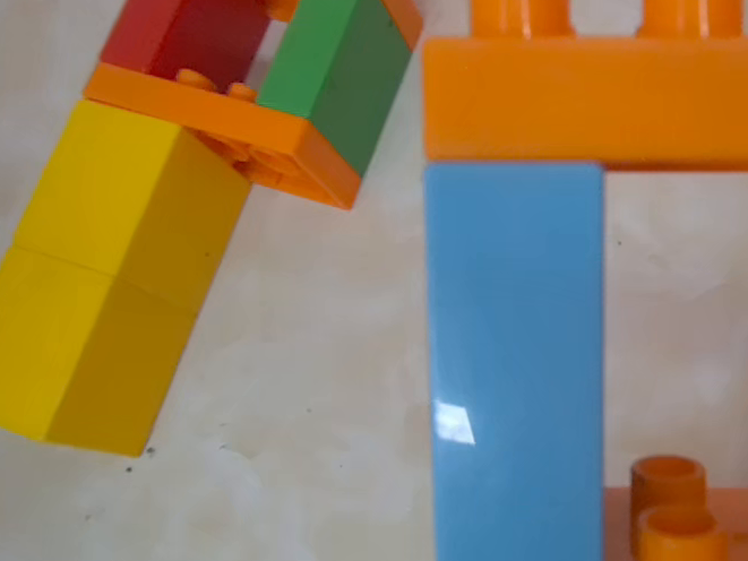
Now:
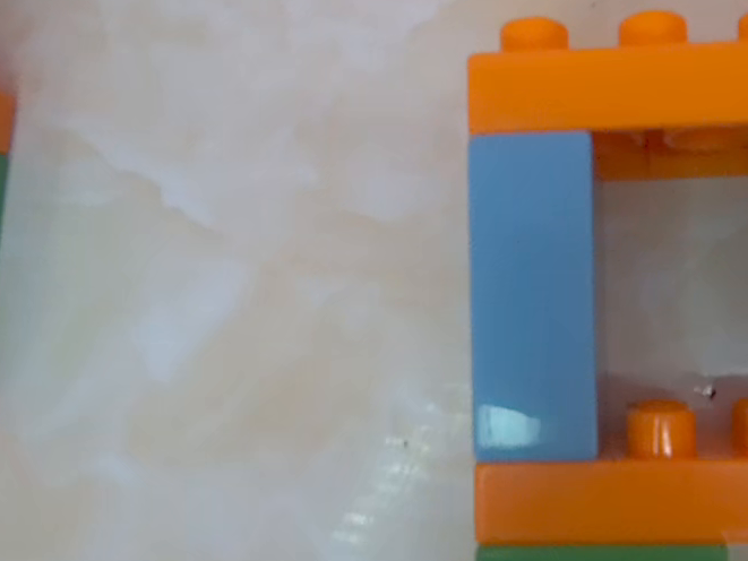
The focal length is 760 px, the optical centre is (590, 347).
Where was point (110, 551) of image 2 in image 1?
[419, 283]
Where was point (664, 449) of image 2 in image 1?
moved
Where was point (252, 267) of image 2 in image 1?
hidden
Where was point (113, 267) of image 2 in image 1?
hidden
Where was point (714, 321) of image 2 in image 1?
out of view
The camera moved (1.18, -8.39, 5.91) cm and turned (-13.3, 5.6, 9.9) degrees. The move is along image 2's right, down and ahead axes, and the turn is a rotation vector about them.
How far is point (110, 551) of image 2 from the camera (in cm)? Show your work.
Match in image 1: (419, 283)
Lens distortion: small, but non-square pixels can throw off triangulation
Depth ≈ 13.0 cm
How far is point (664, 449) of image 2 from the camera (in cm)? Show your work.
Match in image 1: it moved, so can't triangulate
Depth ≈ 9.8 cm
